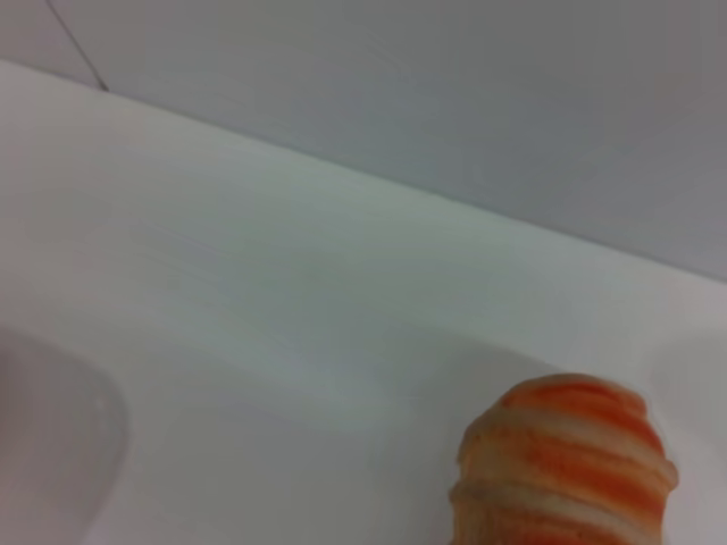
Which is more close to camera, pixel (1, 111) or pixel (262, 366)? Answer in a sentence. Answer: From the camera's viewpoint, the closer of pixel (1, 111) and pixel (262, 366) is pixel (262, 366).
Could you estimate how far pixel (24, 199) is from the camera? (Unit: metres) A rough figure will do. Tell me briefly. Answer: The distance between the lens and pixel (24, 199) is 0.37 m.
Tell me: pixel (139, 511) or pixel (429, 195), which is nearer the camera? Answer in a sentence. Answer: In this photo, of pixel (139, 511) and pixel (429, 195), the one closer to the camera is pixel (139, 511).
